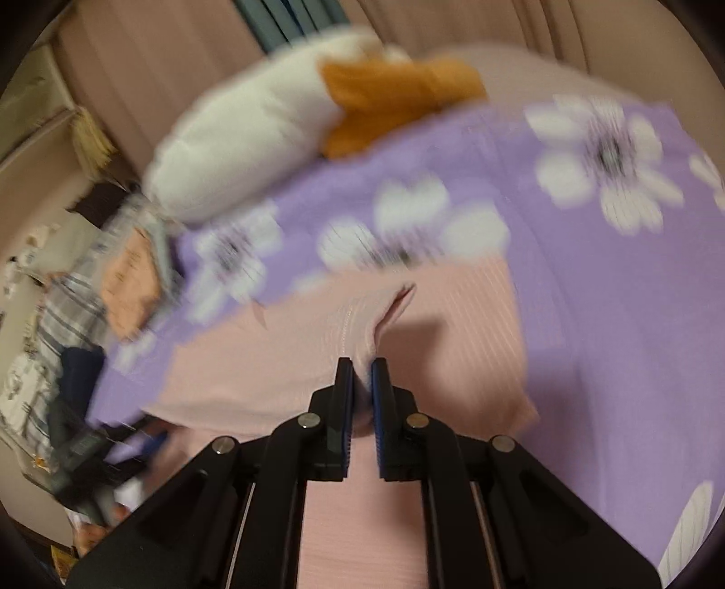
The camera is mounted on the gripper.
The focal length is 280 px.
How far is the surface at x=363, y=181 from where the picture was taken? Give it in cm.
around 32.6 cm

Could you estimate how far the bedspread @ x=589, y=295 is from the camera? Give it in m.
around 0.170 m

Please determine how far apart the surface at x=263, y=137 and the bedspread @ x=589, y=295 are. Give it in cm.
around 40.1 cm

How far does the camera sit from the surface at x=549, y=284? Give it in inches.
around 7.6 in

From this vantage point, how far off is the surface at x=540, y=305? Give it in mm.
around 187 mm

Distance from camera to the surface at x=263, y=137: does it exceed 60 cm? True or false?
false

